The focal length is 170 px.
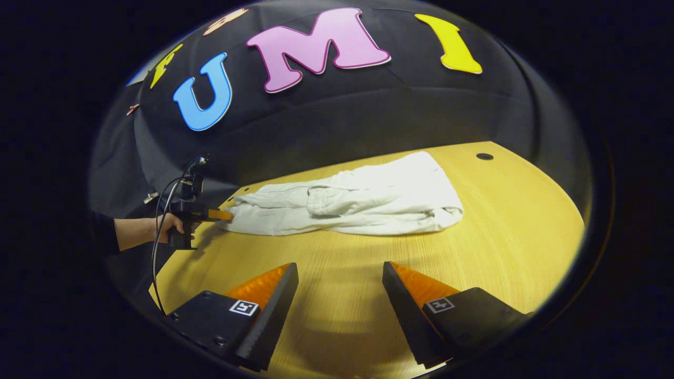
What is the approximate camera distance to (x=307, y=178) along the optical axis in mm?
541

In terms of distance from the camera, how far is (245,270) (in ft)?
0.815

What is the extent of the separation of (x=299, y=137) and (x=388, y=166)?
0.296 meters

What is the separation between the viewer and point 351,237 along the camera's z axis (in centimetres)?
26.5

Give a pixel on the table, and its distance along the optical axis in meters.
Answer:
(421, 263), 0.183 meters

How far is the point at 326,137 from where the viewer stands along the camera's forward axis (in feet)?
1.573

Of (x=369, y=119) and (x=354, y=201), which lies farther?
(x=369, y=119)

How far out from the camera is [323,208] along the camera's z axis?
0.956 feet

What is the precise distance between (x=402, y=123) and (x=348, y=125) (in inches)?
6.10

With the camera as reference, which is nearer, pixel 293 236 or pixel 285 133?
pixel 293 236

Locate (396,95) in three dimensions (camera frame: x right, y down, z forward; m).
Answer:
(0.157, -0.299, 0.359)

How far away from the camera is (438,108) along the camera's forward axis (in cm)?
36.2

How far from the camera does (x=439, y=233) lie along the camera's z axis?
21.3 cm

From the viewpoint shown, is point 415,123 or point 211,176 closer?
point 415,123

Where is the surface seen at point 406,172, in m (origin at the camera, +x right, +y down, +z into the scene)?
(0.134, -0.047, 0.307)

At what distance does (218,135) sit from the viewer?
1.501 ft

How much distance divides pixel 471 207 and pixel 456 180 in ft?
0.325

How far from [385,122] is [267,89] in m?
0.351
